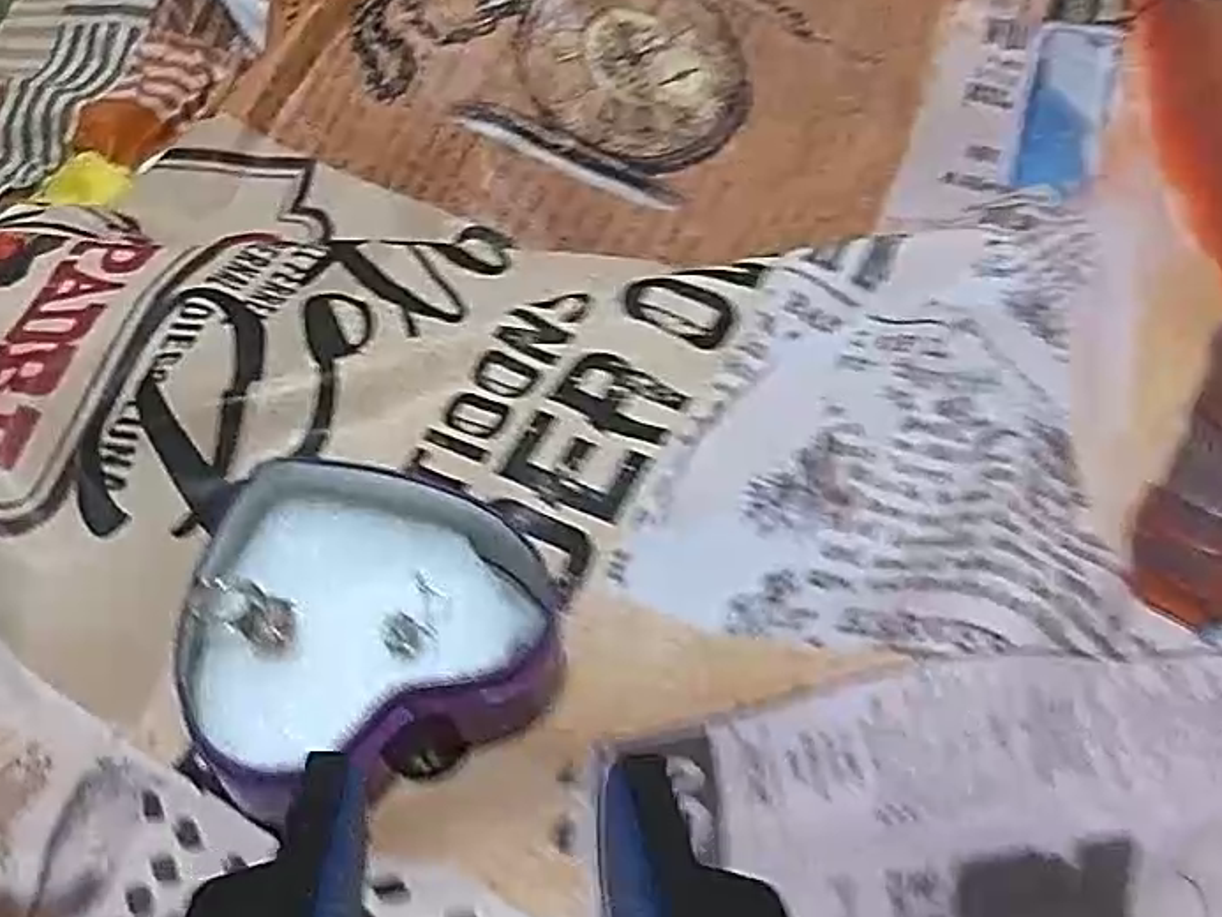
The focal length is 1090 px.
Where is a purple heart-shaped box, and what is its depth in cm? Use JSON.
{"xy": [369, 619], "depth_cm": 29.1}
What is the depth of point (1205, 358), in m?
0.387
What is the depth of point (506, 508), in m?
0.334
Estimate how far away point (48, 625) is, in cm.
31.9
